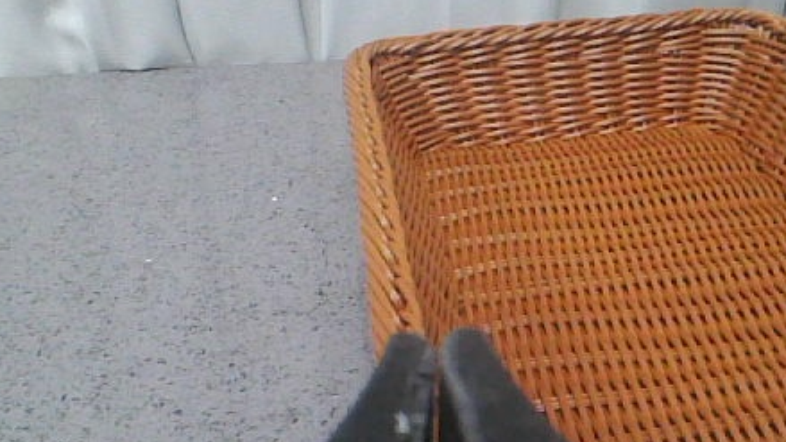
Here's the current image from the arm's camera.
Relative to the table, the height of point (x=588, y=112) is 0.024 m.
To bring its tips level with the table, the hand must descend 0.141 m.
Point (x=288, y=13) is 0.037 m above the table.
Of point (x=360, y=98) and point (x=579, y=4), point (x=579, y=4) is lower.
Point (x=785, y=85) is 0.047 m above the table.
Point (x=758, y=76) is 0.045 m above the table.
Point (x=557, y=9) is 0.027 m above the table.
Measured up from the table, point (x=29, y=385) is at 0.000 m.
